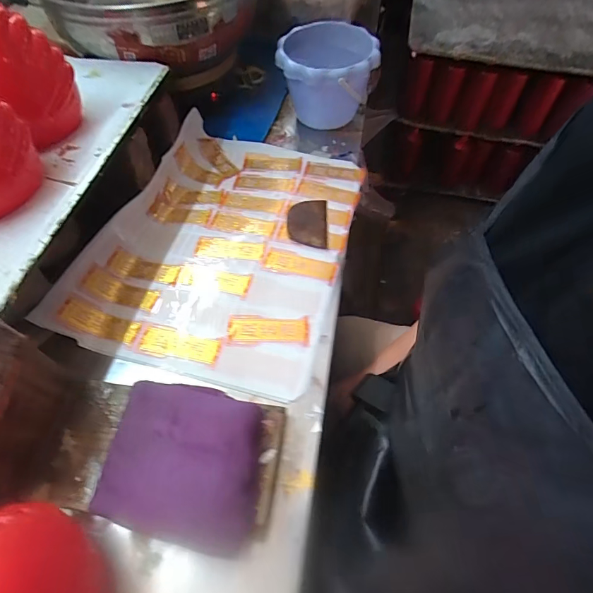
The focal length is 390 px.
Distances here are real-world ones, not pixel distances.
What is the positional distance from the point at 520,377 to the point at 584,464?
54mm

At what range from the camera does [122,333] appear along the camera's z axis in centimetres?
46.6

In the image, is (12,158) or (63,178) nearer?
(12,158)

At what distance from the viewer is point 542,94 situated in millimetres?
1117

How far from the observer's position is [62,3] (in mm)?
492

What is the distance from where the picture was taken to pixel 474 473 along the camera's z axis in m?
0.25

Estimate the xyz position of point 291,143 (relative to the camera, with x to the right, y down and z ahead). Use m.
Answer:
(-0.008, -0.255, 0.657)

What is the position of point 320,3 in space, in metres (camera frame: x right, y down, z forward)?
(0.048, -0.591, 0.793)

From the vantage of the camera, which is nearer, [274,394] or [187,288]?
[274,394]

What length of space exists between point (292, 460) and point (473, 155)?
124.9cm

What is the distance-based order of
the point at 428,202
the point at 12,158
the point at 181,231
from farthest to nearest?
the point at 428,202 > the point at 181,231 > the point at 12,158

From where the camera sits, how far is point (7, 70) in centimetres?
39.6

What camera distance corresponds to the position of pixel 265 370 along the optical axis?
43.1 centimetres

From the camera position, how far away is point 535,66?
103.8cm

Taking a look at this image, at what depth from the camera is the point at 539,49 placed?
105.5cm

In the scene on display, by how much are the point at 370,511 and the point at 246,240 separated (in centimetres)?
35.2

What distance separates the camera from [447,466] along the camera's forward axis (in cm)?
27.5

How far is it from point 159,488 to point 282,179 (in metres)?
0.46

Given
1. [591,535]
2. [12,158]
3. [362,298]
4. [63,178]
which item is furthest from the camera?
[362,298]

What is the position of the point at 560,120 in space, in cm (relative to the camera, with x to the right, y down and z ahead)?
(79.3, -52.9, 118.3)

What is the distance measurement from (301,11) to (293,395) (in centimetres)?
79.8

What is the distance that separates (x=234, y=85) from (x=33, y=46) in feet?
1.24

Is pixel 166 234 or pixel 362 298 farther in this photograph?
pixel 362 298
